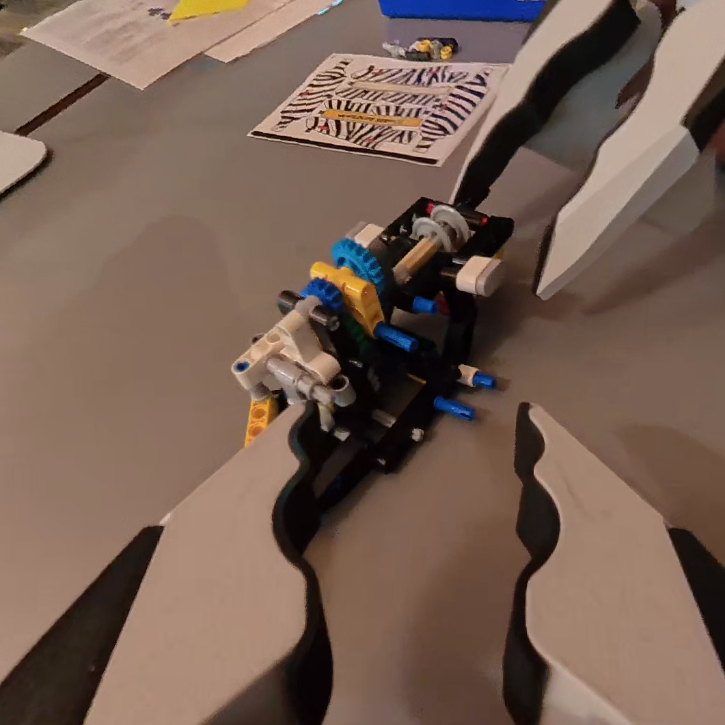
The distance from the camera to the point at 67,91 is 0.535 m.
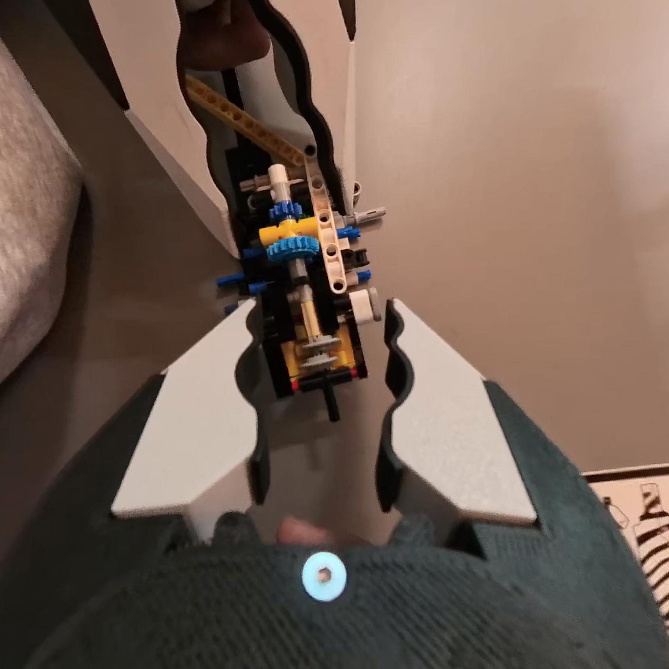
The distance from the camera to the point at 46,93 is 0.206 m.
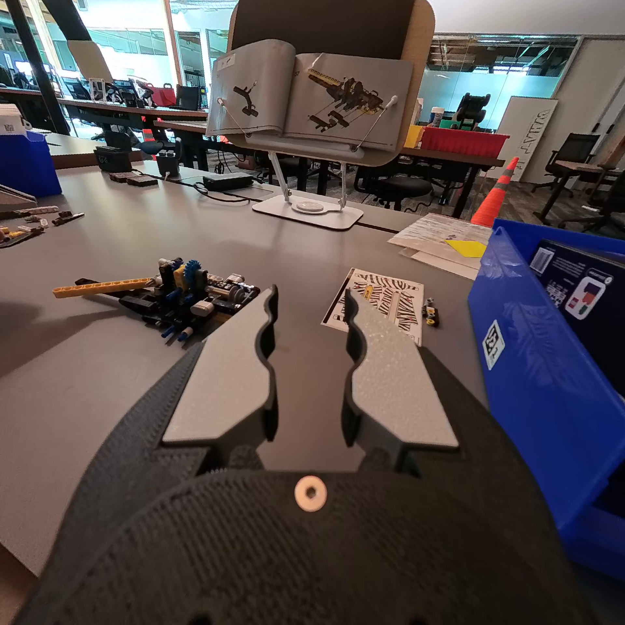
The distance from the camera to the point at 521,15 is 4.451 m.
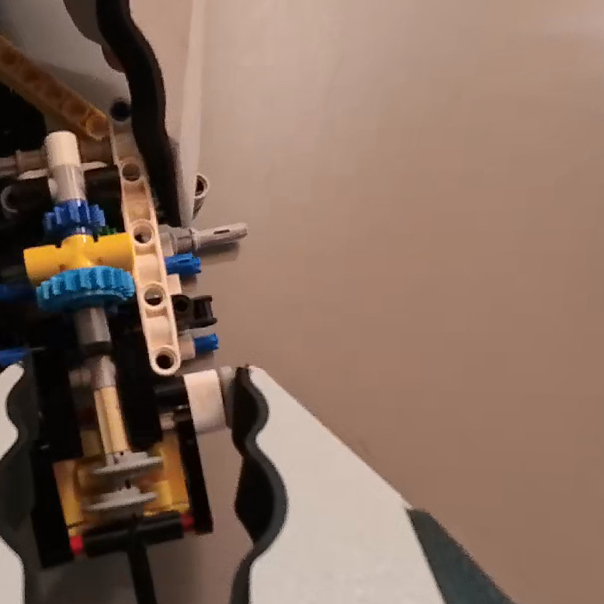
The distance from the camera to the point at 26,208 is 0.140 m.
